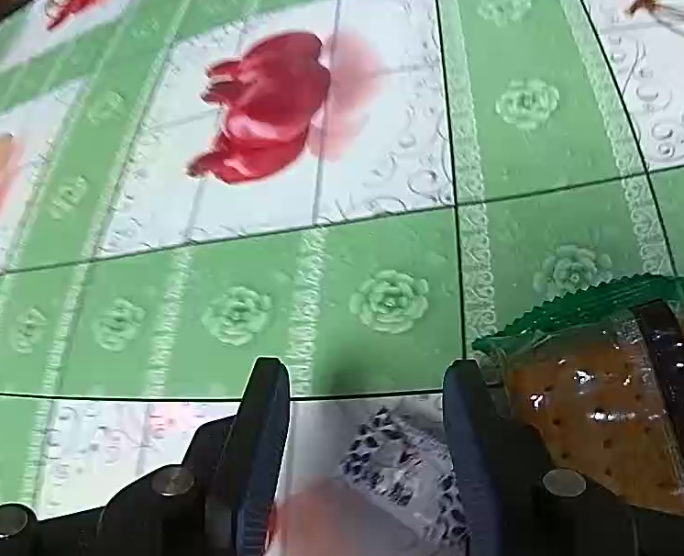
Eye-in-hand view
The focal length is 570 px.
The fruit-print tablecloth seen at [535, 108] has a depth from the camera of 177 millimeters.
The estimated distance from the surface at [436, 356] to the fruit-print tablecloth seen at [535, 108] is 92 millimeters.
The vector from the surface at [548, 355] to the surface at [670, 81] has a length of 116 millimeters.
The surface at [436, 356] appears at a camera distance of 148 millimeters.
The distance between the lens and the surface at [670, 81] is 163 millimeters.
